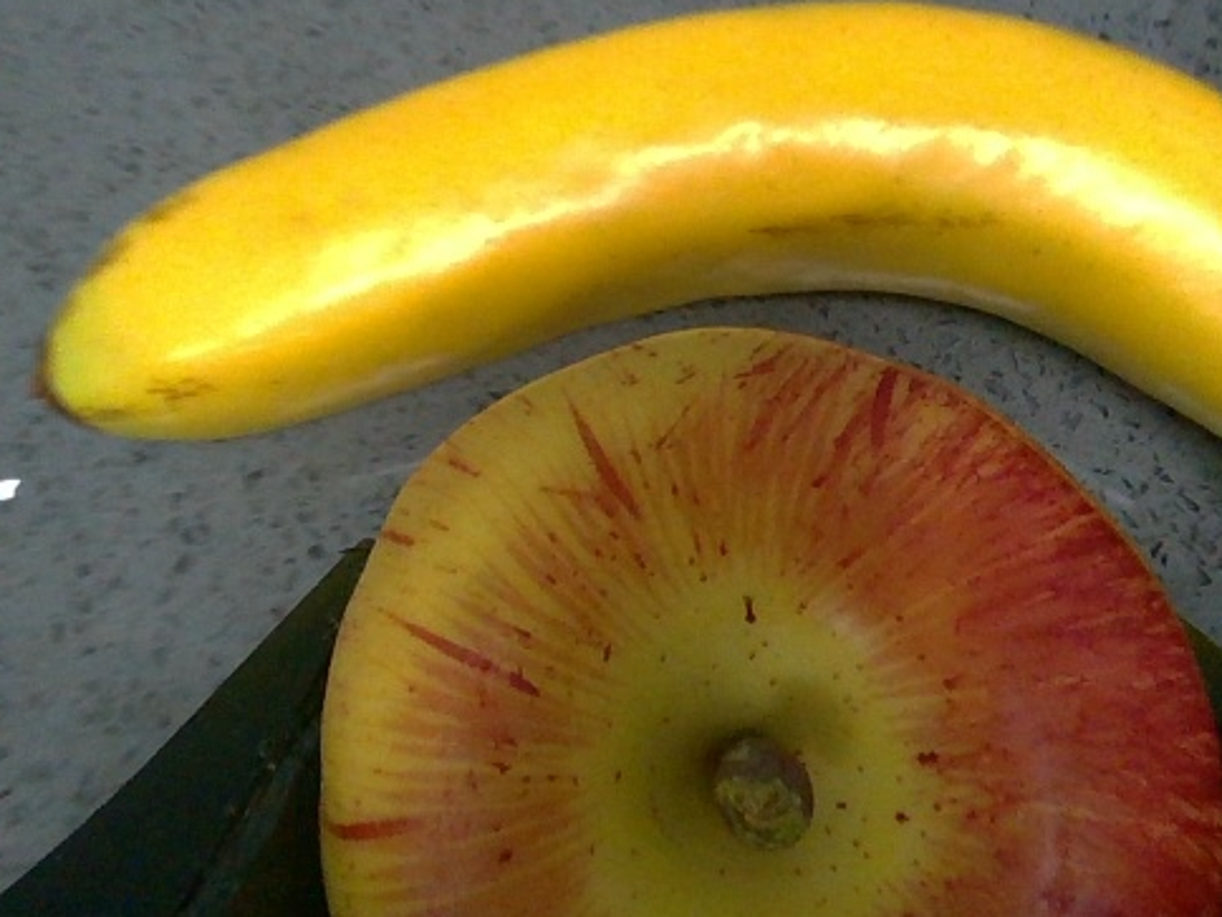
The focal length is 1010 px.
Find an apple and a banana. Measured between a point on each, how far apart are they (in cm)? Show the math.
Apple: at (738, 637), depth ≈ 6.5 cm
Banana: at (1006, 167), depth ≈ 12.6 cm
Gap across the image ≈ 5.9 cm
Depth gap = 12.6 − 6.5 = 6.1 cm
Distance = √(gap across the image² + depth gap²) = √(5.9² + 6.1²) = 8.5 cm
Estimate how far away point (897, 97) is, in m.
0.128
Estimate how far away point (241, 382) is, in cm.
13.3
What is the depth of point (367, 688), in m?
0.065
